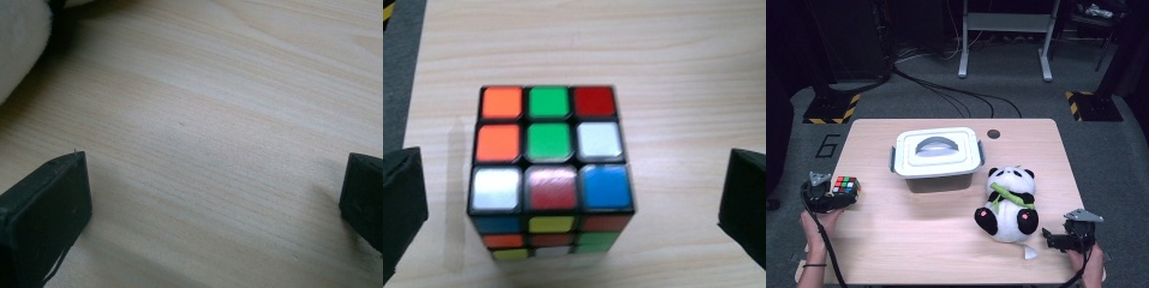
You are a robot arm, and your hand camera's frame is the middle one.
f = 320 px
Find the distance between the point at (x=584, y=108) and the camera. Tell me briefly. Estimated at 13.0 cm.
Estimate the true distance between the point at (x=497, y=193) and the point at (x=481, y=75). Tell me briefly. Approximately 12.7 cm.
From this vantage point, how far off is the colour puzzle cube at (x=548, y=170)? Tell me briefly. I'd say 11.4 cm.
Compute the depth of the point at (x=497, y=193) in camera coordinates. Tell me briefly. It's roughly 10.8 cm from the lens.
